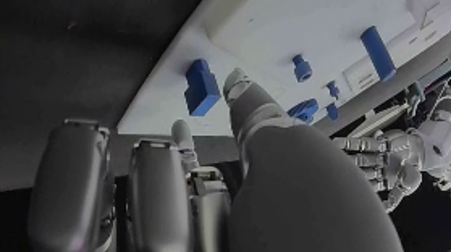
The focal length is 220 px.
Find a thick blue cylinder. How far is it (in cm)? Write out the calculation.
Position in the image: (377, 49)
Opposite edges: (367, 31), (391, 78)
Apparent span = sqrt((391 - 367)^2 + (78 - 31)^2) = 53 px
Real span ≈ 3.8 cm
Distance = focal length * real span / apparent span = 220 * 3.8 / 53 = 15.8 cm
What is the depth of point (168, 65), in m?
0.131
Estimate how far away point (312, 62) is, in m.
0.177
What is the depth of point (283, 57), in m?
0.152
